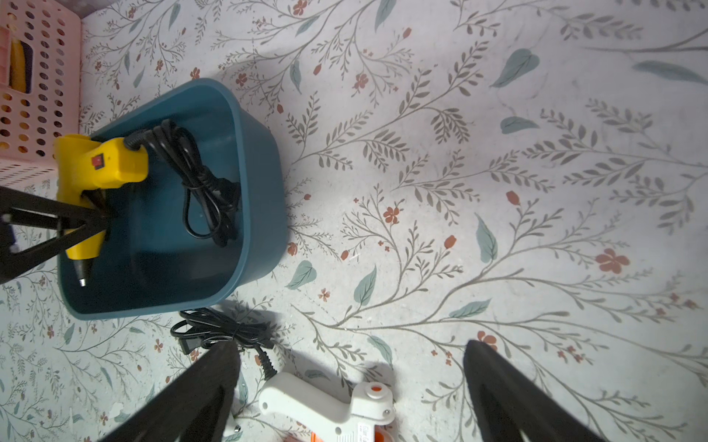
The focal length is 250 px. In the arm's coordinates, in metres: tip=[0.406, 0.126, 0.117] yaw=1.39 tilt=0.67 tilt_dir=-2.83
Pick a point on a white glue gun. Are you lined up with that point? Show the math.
White glue gun: pixel (340, 422)
Going straight down, the gripper lands at: (400, 300)
Gap right in the image ≈ -0.042 m
Gap up in the image ≈ -0.082 m
Image right, in the arm's axes = (cos(yaw), sin(yaw)) = (cos(1.39), sin(1.39)) = (0.180, 0.984)
Image up, in the arm's axes = (-sin(yaw), cos(yaw)) = (-0.984, 0.180)
Move = gap right × image right + gap up × image up = -0.042 × (0.180, 0.984) + (-0.082) × (-0.984, 0.180) = (0.073, -0.056) m
Target = tip + move = (0.406, 0.126) + (0.073, -0.056) = (0.479, 0.070) m
Distance to move = √(0.073² + (-0.056)²) = 0.092 m
Lined up (within 0.02 m)? 0.092 ≥ 0.02, so no
